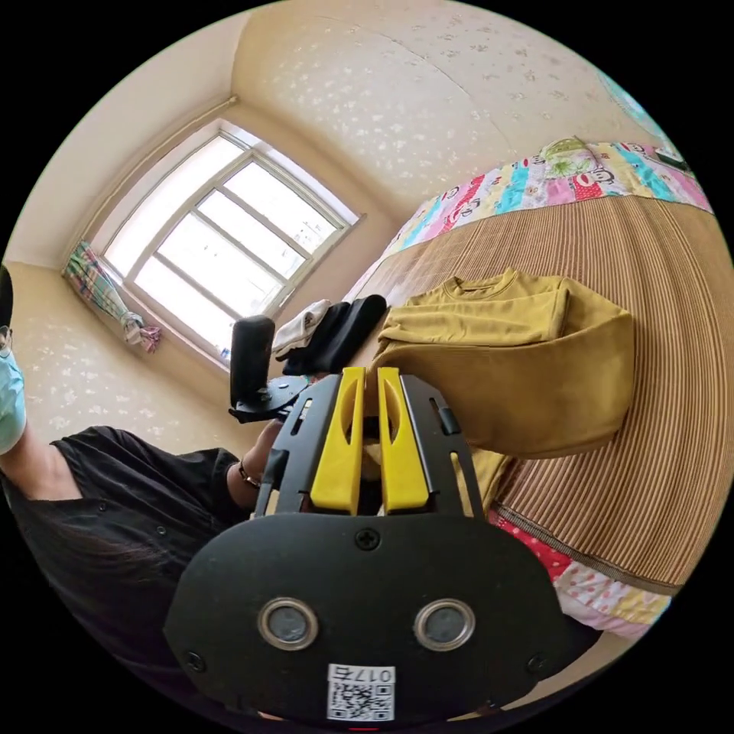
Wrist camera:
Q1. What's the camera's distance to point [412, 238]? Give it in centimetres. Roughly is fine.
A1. 118 centimetres

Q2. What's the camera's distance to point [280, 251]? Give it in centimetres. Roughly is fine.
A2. 181 centimetres

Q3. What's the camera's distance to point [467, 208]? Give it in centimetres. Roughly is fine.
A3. 86 centimetres

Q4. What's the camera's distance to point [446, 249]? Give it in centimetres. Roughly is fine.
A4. 77 centimetres

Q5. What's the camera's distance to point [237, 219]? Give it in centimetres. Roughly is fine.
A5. 154 centimetres

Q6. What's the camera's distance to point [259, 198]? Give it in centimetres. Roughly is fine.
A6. 158 centimetres

